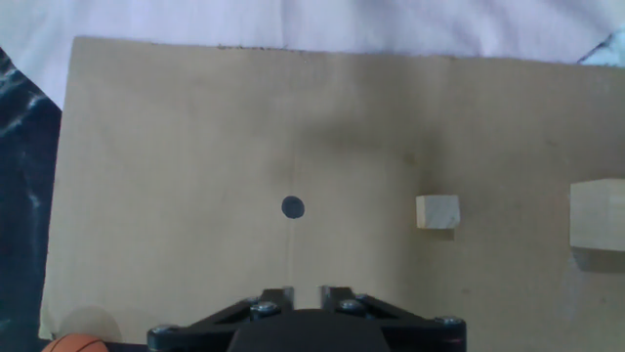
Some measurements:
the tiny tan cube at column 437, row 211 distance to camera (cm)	40
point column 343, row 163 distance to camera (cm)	43
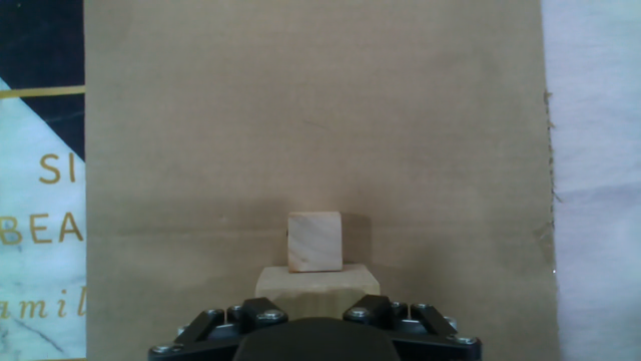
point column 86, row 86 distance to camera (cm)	28
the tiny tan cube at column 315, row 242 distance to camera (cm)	21
